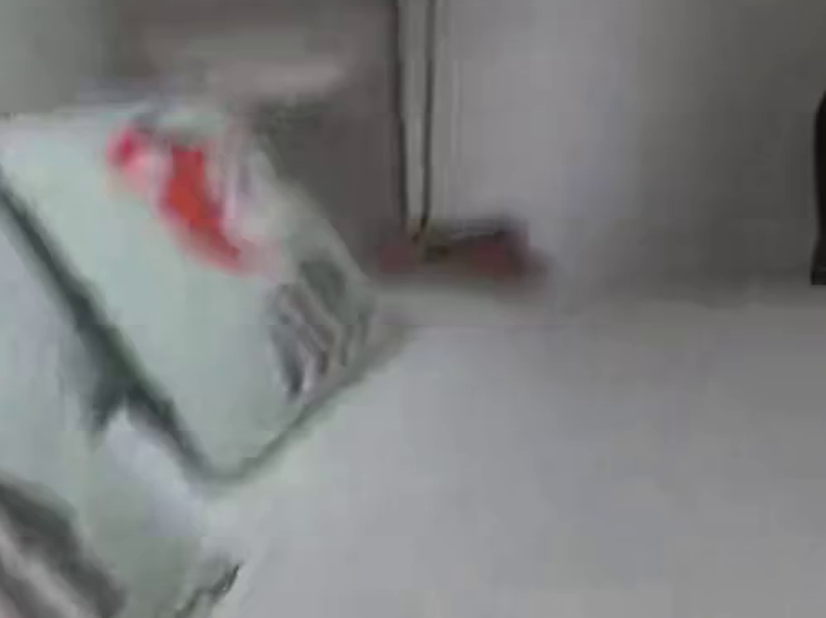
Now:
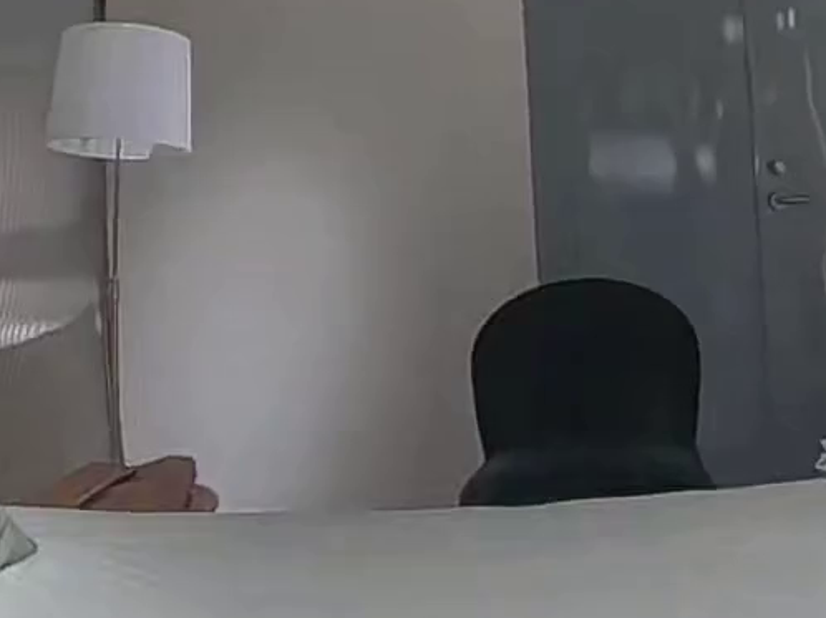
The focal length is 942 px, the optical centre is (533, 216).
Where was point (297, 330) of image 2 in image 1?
[600, 81]
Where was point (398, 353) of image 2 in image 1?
[703, 110]
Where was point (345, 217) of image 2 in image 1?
out of view
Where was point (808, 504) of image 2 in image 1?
out of view
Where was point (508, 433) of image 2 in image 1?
out of view
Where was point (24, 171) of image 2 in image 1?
out of view
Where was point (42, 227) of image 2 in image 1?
out of view
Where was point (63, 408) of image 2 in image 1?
[360, 156]
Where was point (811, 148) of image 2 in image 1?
out of view
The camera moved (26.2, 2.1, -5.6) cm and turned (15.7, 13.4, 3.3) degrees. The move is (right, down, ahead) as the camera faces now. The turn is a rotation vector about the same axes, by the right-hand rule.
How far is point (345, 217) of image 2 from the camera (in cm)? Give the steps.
Match in image 1: out of view, so can't triangulate
Estimated depth ≈ 280.3 cm
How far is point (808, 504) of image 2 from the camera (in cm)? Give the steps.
Match in image 1: out of view, so can't triangulate
Estimated depth ≈ 118.6 cm
